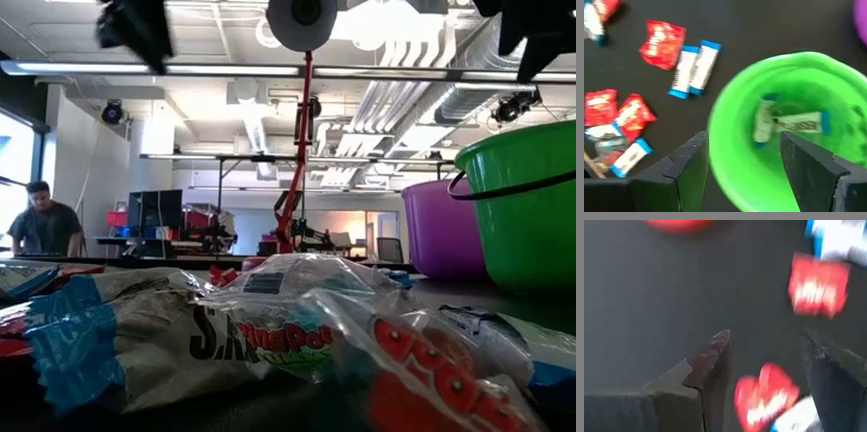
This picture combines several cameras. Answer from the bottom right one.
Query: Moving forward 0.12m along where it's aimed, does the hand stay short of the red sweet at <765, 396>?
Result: Yes
